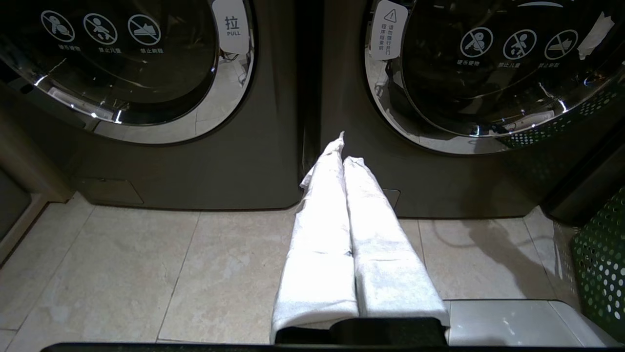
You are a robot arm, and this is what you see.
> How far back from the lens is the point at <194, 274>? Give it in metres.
Estimated at 0.879 metres.
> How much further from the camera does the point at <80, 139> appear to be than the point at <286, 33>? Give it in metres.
Estimated 0.170 metres.
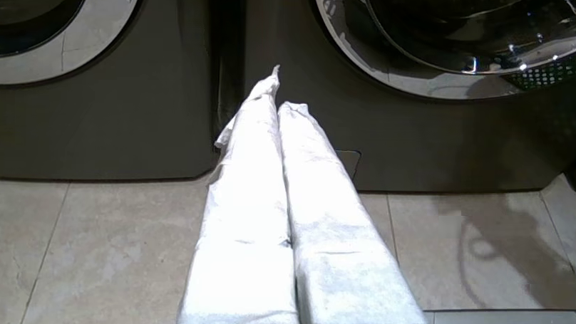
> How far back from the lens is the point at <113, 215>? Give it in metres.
Estimated at 0.931 metres.
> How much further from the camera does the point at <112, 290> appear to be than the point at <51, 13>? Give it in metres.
Estimated 0.212 metres.
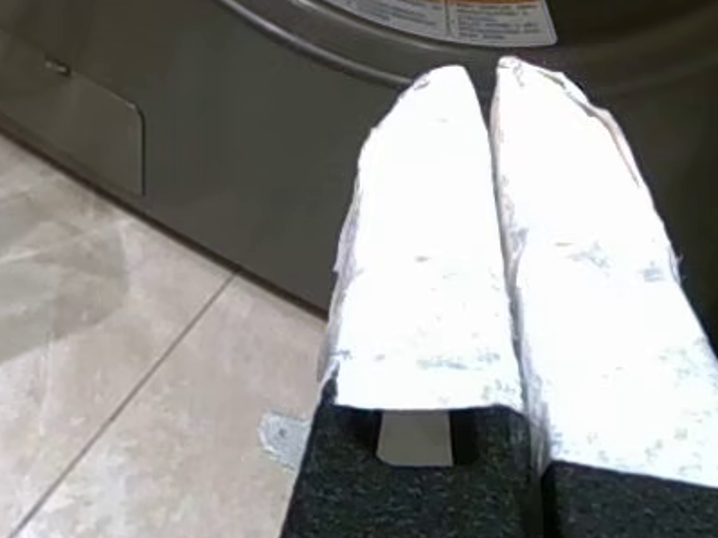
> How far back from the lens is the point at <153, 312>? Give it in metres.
Estimated at 0.948 metres.
